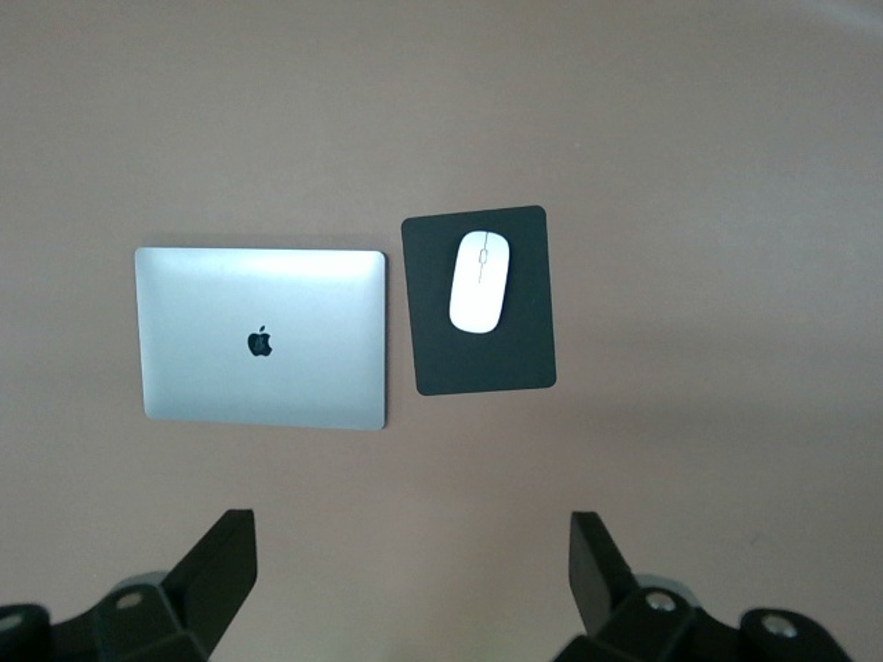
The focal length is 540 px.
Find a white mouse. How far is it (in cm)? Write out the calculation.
Position in the image: (483, 255)
Endpoints: (471, 331), (487, 232)
Size in the image = sqrt((487 - 471)**2 + (331 - 232)**2) = 100 px
Actual size ~ 11.2 cm
Depth = focal length * actual size / size in the image = 540 * 11.2 / 100 = 60.5 cm
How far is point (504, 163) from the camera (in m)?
0.59
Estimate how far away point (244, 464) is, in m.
0.67
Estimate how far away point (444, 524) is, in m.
0.66
